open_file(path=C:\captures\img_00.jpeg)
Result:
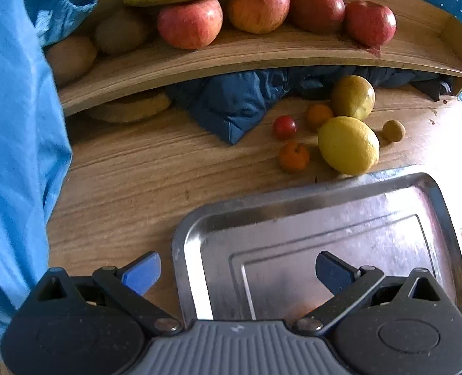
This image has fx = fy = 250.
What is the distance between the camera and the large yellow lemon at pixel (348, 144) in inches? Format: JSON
{"result_in": 7.6}

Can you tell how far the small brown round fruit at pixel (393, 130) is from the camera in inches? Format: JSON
{"result_in": 9.1}

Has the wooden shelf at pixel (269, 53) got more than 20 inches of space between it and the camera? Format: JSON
{"result": false}

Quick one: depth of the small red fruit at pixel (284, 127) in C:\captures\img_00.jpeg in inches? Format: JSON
{"result_in": 9.1}

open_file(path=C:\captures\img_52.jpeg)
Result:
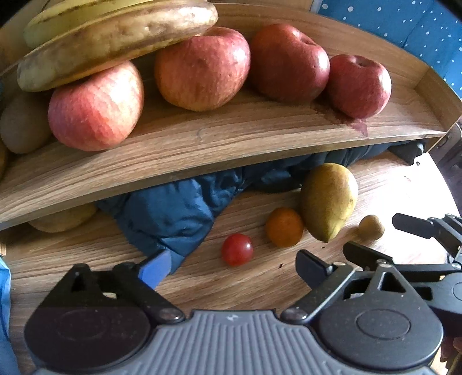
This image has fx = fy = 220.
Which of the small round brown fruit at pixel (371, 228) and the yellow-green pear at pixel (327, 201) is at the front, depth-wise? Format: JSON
{"result": "yellow-green pear"}

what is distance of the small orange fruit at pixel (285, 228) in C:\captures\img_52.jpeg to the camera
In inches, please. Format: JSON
{"result_in": 6.4}

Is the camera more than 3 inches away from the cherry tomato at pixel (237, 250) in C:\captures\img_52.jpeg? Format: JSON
{"result": true}

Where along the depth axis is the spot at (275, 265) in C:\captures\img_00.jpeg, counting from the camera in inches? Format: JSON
{"result_in": 7.5}

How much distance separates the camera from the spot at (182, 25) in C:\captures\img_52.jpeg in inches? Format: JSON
{"result_in": 2.9}

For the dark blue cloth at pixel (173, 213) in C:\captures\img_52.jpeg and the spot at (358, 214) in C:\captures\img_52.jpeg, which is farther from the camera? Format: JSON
{"result": "spot at (358, 214) in C:\\captures\\img_52.jpeg"}

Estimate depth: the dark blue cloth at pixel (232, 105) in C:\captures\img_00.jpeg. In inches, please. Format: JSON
{"result_in": 9.1}

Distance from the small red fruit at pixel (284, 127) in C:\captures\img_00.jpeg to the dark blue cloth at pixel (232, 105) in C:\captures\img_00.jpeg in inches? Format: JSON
{"result_in": 2.2}

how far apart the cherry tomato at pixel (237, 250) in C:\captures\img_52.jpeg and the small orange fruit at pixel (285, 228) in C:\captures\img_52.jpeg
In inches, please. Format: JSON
{"result_in": 1.6}

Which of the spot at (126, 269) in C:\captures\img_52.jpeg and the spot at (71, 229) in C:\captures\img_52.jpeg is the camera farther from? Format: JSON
{"result": "spot at (71, 229) in C:\\captures\\img_52.jpeg"}

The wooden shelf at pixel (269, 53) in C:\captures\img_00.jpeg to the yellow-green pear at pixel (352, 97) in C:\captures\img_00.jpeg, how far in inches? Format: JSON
{"result_in": 3.8}

